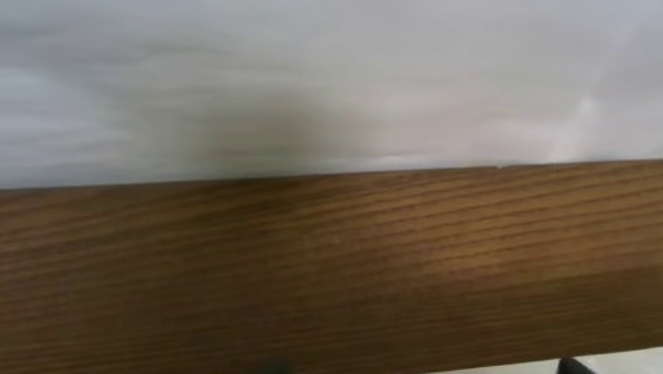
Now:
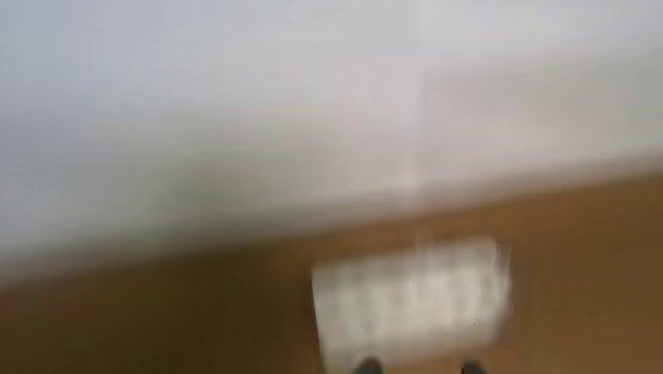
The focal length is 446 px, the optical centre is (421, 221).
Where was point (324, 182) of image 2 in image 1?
[411, 63]
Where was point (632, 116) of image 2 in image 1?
out of view
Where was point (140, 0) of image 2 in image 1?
out of view
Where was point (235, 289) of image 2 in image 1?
[190, 285]
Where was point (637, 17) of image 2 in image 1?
out of view
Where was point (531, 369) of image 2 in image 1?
out of view
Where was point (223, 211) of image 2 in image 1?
[173, 107]
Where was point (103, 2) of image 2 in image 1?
out of view
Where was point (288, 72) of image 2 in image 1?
out of view
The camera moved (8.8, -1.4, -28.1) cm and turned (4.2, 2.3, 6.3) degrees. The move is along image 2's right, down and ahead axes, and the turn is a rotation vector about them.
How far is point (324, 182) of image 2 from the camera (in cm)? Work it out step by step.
Match in image 1: (411, 63)
Lens distortion: small
Corrected for the turn = (411, 63) rotated by (-4.2, -2.3, -6.3) degrees = (378, 101)
Disparity in y = 101 - 182 = -81 px
Pixels from centre = 101 - 221 = -120 px
Depth = (focal length × move down - pixels from centre × move ahead) / disparity = (446 × (-1.4) - (-120) × (-28.1)) / (-81) = (-624.4 - 3372) / (-81) = -3996.4 / (-81) = 49.3 cm
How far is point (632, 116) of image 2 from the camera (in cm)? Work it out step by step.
Match in image 1: out of view, so can't triangulate
Estimated depth ≈ 53.7 cm
